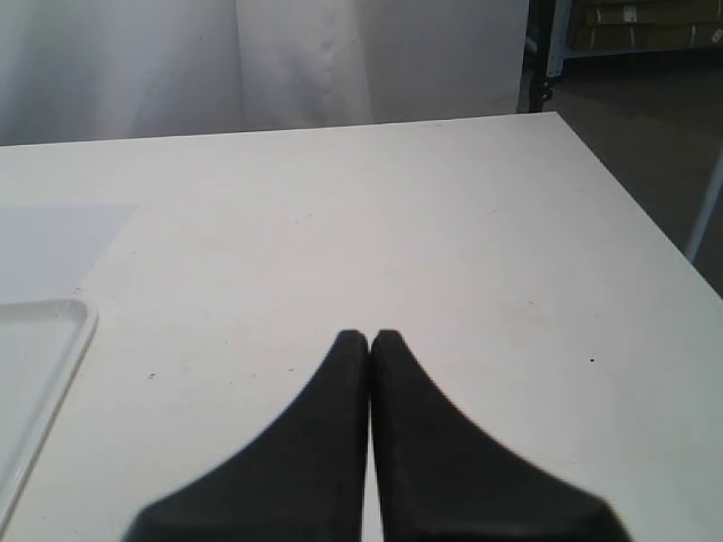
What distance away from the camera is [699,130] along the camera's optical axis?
244.8 cm

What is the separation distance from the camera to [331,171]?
57.8cm

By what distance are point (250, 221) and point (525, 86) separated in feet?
2.105

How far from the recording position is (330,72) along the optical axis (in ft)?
2.577

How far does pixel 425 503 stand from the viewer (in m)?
0.057

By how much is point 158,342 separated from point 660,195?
2040 millimetres

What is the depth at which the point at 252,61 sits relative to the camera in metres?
0.780

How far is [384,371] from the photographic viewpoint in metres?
0.097

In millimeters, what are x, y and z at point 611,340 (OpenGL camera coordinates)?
(160, -44, -365)

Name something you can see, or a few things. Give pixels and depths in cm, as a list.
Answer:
- paper (54, 242): 48.7 cm

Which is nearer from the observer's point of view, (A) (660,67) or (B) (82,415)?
(B) (82,415)

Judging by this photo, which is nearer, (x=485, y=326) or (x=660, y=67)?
(x=485, y=326)

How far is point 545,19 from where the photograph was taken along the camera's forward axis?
2.857ft

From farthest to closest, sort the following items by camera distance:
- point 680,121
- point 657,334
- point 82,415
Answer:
1. point 680,121
2. point 657,334
3. point 82,415

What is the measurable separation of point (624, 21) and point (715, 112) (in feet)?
2.227

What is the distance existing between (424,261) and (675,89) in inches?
119.36

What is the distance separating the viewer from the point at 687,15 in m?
2.917

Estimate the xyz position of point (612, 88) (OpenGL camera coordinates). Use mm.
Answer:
(1311, 955, -2927)
